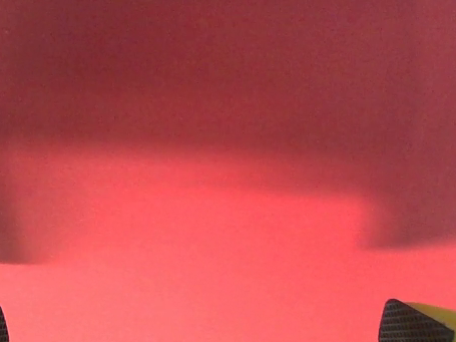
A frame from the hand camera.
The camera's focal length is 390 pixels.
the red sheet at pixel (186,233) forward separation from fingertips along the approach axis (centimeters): 2.1
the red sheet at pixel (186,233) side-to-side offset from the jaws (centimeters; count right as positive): -0.2
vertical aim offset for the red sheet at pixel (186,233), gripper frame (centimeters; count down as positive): -1.1
